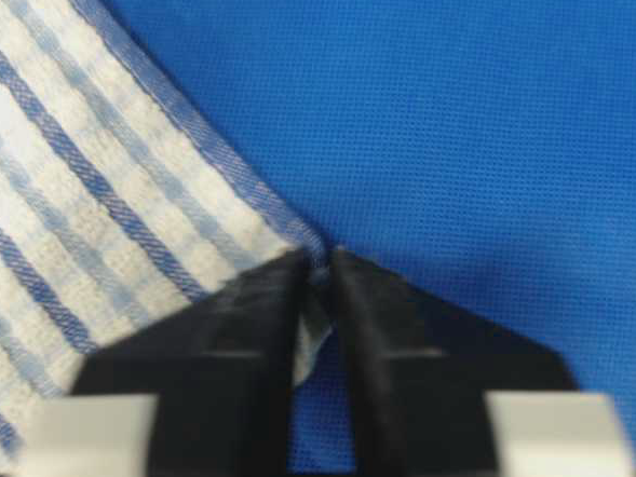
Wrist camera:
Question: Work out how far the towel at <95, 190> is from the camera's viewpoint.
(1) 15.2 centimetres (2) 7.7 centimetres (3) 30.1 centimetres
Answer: 1

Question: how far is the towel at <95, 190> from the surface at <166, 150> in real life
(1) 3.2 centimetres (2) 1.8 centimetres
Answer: 2

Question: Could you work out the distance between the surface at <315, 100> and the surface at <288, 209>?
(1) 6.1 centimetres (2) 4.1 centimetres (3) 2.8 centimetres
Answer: 3

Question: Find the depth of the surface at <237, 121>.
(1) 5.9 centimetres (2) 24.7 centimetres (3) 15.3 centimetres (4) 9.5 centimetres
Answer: 3

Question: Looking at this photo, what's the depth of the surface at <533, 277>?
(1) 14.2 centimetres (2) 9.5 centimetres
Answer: 1

